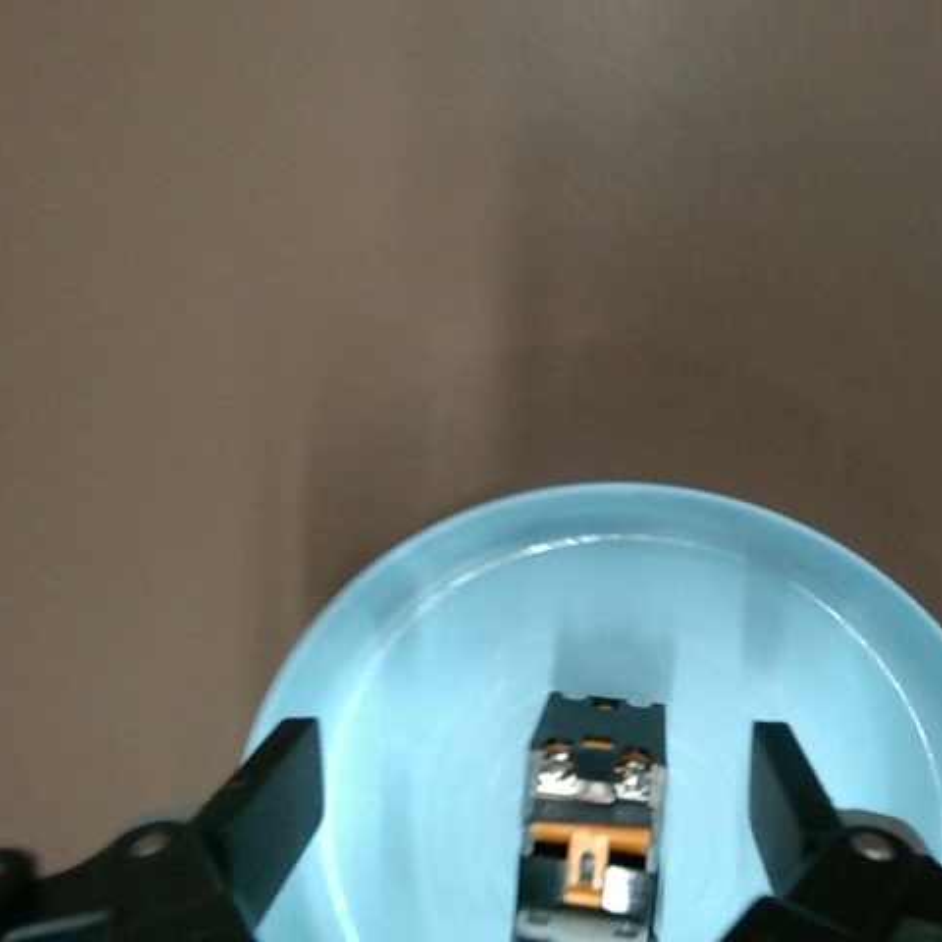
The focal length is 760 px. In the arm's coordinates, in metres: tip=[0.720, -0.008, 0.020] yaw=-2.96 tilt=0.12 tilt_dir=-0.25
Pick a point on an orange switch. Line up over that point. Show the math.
Orange switch: pixel (589, 825)
Going straight down, the gripper lands at: (537, 767)
Error right in the picture ≈ 0.012 m
Error up in the picture ≈ -0.007 m
Picture right, in the arm's axes = (cos(yaw), sin(yaw)) = (cos(-2.96), sin(-2.96)) = (-0.984, -0.181)
Picture up, in the arm's axes = (-sin(yaw), cos(yaw)) = (0.181, -0.984)
Move = error right × picture right + error up × picture up = 0.012 × (-0.984, -0.181) + (-0.007) × (0.181, -0.984) = (-0.013, 0.005) m
New position = tip + move = (0.720, -0.008) + (-0.013, 0.005) = (0.707, -0.003) m
Distance to move = √((-0.013)² + 0.005²) = 0.014 m
Lined up already (within 0.02 m)? 0.014 < 0.02, so yes
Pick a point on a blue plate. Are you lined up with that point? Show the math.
Blue plate: pixel (422, 648)
Going straight down, the gripper lands at: (537, 767)
Error right in the picture ≈ -0.033 m
Error up in the picture ≈ 0.019 m
Picture right, in the arm's axes = (cos(yaw), sin(yaw)) = (cos(-2.96), sin(-2.96)) = (-0.984, -0.181)
Picture up, in the arm's axes = (-sin(yaw), cos(yaw)) = (0.181, -0.984)
Move = error right × picture right + error up × picture up = -0.033 × (-0.984, -0.181) + 0.019 × (0.181, -0.984) = (0.036, -0.013) m
New position = tip + move = (0.720, -0.008) + (0.036, -0.013) = (0.756, -0.021) m
Distance to move = √(0.036² + (-0.013)²) = 0.038 m
Lined up (within 0.02 m)? 0.038 ≥ 0.02, so no
